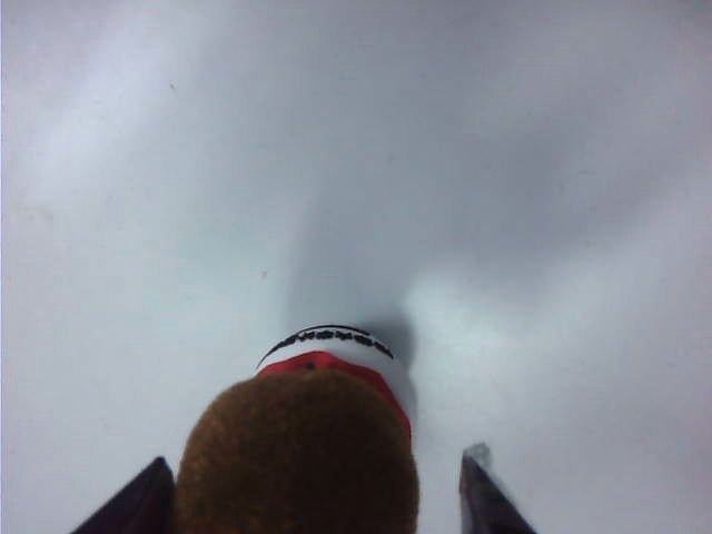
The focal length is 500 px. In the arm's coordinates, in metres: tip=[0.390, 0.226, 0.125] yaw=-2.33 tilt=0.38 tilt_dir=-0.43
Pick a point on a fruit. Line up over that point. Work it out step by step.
Fruit: pixel (298, 456)
Spot straight below the gripper: (315, 462)
Error right in the image ≈ 0.000 m
Error up in the image ≈ 0.008 m
Image right, in the arm's axes = (cos(yaw), sin(yaw)) = (cos(-2.33), sin(-2.33)) = (-0.688, -0.725)
Image up, in the arm's axes = (-sin(yaw), cos(yaw)) = (0.725, -0.688)
Move = error right × image right + error up × image up = 0.000 × (-0.688, -0.725) + 0.008 × (0.725, -0.688) = (0.006, -0.006) m
New position = tip + move = (0.390, 0.226) + (0.006, -0.006) = (0.396, 0.220) m
Distance to move = √(0.006² + (-0.006)²) = 0.008 m
Lined up to begin with (within 0.02 m)? 0.008 < 0.02, so yes
